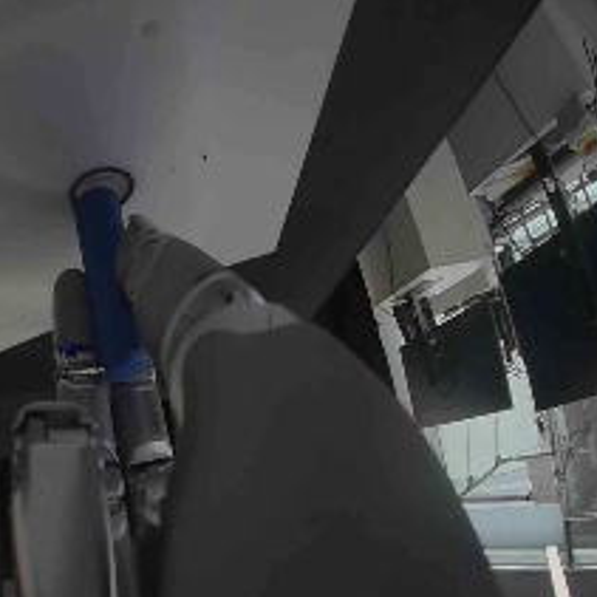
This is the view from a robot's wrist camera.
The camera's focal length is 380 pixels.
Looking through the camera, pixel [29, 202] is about 0.102 meters away.
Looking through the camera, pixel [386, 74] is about 0.146 meters away.
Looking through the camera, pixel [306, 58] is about 0.121 meters away.
